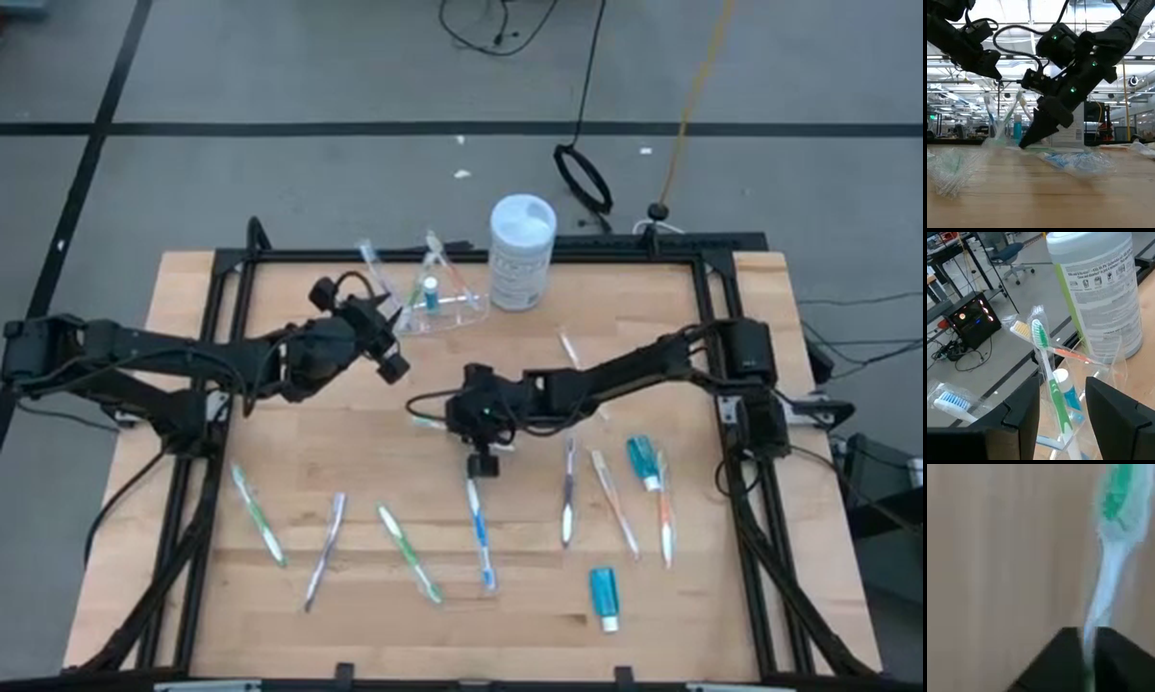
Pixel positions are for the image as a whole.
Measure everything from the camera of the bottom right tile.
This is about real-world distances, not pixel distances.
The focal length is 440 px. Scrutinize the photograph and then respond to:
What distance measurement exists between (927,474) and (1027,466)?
0.031m

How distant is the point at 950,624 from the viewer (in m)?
0.119

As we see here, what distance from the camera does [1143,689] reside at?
0.072m

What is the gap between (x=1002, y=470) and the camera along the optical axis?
0.138 metres

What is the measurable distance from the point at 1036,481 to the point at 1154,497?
0.038 m

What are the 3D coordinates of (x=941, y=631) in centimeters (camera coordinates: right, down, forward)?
(-2.7, 1.4, 11.8)

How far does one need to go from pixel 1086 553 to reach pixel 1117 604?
18mm

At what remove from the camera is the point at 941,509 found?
0.431 ft

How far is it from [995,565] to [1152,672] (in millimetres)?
61

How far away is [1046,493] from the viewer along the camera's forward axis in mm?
136

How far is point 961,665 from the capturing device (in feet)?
0.378

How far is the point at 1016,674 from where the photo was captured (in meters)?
0.115

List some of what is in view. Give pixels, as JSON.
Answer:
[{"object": "wrapped green toothbrush", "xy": [1114, 512]}]

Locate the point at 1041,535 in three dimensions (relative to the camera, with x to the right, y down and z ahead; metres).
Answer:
(0.000, -0.013, 0.131)

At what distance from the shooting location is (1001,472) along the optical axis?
0.452ft
